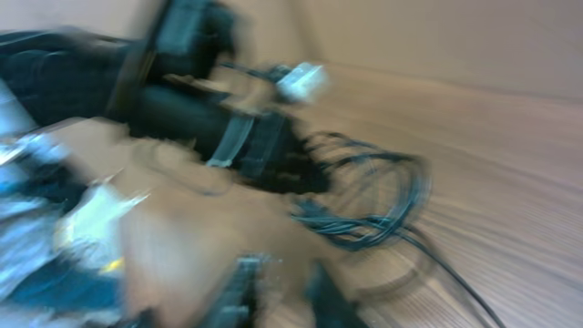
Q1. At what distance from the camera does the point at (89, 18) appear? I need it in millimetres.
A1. ~674 mm

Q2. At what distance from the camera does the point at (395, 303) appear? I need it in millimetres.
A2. ~382 mm

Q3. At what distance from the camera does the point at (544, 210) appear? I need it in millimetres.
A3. ~381 mm

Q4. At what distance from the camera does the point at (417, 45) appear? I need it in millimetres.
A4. ~646 mm

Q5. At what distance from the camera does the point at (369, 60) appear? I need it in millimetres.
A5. ~808 mm

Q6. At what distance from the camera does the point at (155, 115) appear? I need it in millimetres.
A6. ~232 mm

